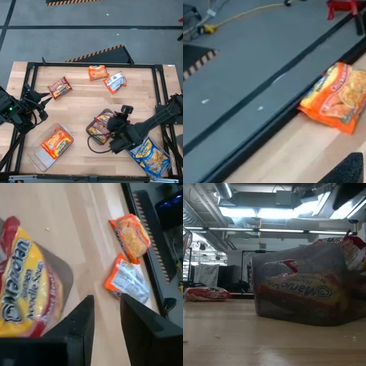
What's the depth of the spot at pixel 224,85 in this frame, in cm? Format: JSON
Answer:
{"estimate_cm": 237}
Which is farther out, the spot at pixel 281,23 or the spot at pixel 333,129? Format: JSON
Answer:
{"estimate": "spot at pixel 281,23"}
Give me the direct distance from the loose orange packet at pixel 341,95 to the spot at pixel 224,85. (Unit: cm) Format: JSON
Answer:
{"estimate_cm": 187}
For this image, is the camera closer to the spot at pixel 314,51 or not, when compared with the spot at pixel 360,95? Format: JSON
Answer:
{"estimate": false}
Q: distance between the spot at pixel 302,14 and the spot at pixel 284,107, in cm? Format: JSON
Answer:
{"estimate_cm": 230}
